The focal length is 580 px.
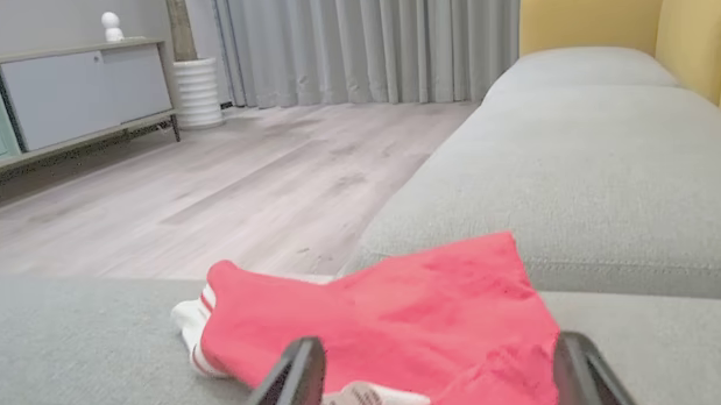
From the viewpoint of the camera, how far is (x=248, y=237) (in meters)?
1.696

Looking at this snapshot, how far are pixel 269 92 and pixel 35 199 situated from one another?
2004 millimetres

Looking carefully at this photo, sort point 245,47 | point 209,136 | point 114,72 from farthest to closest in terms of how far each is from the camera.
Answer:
point 245,47 → point 209,136 → point 114,72

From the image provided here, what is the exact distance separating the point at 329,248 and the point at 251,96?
279.9 centimetres

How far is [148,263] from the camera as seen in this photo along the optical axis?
1584mm

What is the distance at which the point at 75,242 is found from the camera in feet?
5.931

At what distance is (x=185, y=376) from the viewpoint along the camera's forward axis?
33.1cm

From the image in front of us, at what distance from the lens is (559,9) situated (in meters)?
2.622

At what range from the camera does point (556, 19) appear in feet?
8.673

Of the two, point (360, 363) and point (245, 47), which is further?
point (245, 47)

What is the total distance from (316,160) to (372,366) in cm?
228.7

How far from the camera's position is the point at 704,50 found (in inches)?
58.71

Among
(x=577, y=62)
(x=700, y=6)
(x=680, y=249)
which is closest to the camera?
(x=680, y=249)

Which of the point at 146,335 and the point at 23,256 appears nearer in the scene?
the point at 146,335

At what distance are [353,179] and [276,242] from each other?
0.595 m

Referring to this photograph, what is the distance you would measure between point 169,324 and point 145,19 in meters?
3.370

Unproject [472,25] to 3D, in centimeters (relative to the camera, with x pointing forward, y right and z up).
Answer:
(356.1, 66.6, 103.1)

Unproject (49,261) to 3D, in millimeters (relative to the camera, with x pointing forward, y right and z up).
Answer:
(1668, -847, -168)

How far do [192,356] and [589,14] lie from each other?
8.643 ft

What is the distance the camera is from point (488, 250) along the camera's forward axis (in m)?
0.354

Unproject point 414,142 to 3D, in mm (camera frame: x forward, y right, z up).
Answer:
(2685, 246, 264)

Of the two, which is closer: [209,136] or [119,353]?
[119,353]

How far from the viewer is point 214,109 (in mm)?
3482
